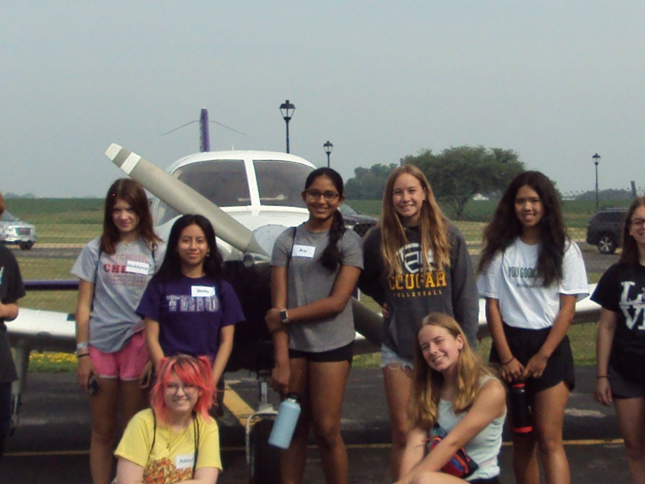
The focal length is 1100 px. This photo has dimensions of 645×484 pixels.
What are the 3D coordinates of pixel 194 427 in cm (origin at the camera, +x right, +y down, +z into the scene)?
(-54, 78, 458)

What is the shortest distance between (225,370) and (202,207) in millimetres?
976

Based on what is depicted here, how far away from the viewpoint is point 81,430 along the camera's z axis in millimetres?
8573

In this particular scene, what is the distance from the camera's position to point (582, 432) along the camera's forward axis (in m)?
8.28

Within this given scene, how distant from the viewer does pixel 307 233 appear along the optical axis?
504 cm

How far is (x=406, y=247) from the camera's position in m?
4.95

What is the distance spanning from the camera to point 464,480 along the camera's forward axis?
4.49 meters

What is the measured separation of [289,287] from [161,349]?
25.1 inches

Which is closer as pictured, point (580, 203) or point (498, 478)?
point (498, 478)

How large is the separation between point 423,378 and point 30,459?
3658mm

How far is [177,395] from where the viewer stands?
4.46m

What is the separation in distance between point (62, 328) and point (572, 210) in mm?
17298

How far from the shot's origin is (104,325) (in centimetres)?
524

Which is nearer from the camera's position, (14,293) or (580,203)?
(14,293)

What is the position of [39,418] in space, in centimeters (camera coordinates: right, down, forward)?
(-237, 148, 918)

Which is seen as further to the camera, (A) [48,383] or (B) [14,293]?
(A) [48,383]

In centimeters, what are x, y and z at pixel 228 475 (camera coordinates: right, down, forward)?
(-60, 149, 696)

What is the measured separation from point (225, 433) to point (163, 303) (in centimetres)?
358

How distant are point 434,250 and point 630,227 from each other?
3.00 feet

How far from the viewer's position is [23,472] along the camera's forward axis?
685 cm

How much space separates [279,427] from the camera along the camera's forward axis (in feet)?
15.8

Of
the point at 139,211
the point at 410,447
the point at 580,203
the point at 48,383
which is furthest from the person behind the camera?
the point at 580,203

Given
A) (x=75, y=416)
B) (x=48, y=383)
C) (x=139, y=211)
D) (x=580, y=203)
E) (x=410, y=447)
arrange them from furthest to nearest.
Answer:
(x=580, y=203) > (x=48, y=383) > (x=75, y=416) > (x=139, y=211) > (x=410, y=447)
